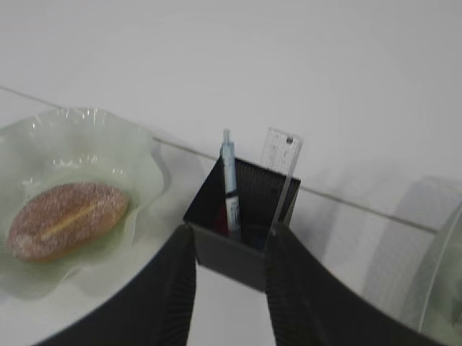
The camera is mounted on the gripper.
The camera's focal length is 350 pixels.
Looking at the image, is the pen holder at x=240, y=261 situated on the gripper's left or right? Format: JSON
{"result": "right"}

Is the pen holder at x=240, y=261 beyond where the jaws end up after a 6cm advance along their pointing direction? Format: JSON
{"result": true}

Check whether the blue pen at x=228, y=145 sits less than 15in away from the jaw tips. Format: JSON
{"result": true}

